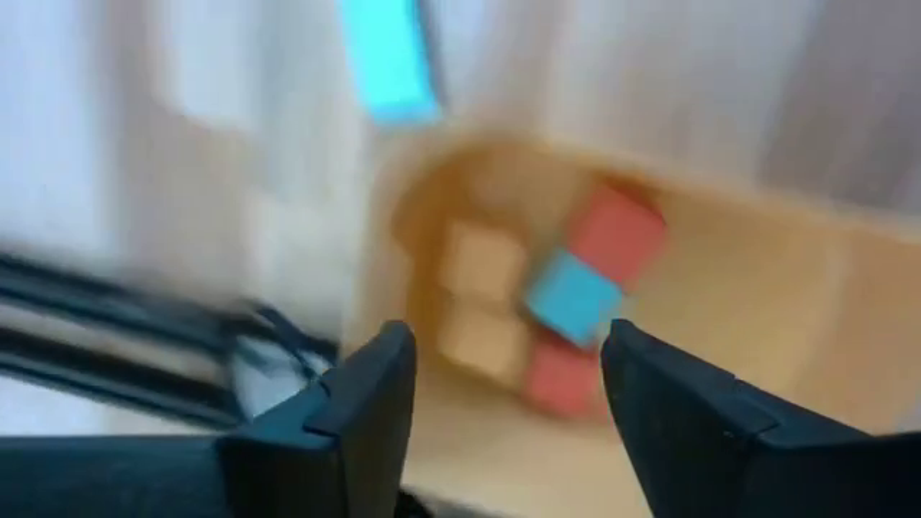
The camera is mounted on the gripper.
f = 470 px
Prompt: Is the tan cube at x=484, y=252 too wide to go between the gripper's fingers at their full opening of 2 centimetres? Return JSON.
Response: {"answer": true}

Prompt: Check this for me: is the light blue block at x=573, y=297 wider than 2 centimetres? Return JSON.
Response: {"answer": true}

